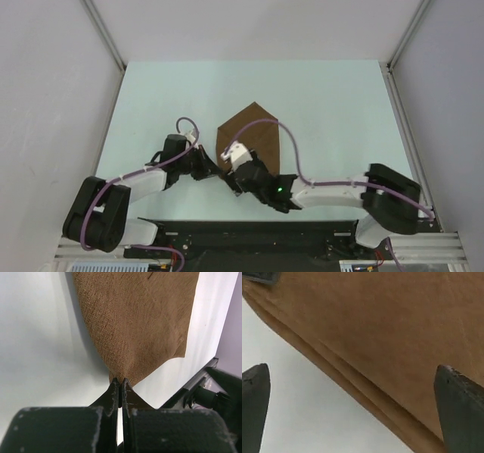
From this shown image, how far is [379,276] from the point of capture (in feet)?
0.792

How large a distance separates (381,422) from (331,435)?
3.3 cm

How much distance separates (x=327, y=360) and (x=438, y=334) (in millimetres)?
76

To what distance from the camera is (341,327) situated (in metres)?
0.236

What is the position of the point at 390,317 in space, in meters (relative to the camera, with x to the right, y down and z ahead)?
(0.018, -0.031, 0.241)

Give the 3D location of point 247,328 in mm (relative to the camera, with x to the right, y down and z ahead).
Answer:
(-75, -23, 233)

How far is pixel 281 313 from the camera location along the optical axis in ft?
0.757

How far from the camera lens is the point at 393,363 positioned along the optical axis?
0.239m

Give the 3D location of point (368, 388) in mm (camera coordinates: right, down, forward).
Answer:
(3, 16, 237)

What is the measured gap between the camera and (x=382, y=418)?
239mm

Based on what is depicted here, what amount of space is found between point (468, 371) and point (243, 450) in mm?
167

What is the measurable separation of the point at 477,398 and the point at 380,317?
5.50 inches

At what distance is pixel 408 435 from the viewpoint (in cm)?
23.7

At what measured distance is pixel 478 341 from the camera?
0.247 metres

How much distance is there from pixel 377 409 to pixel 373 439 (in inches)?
0.81

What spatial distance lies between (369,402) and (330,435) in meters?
0.033

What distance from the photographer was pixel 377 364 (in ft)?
0.779

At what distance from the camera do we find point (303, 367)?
0.239 metres
